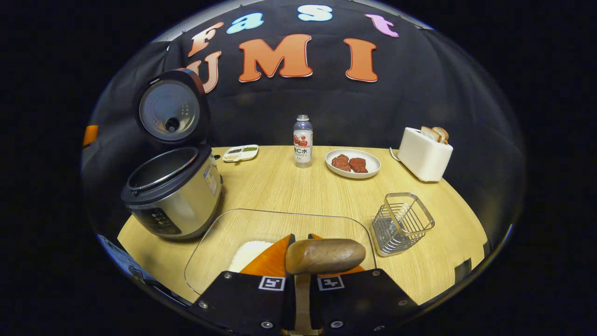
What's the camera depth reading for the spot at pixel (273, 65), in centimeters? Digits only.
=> 53.7
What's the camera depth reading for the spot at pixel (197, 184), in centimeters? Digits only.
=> 22.9
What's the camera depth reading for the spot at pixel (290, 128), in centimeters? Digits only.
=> 74.1
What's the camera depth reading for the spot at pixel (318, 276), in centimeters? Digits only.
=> 7.1
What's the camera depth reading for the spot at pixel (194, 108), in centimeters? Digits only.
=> 25.8
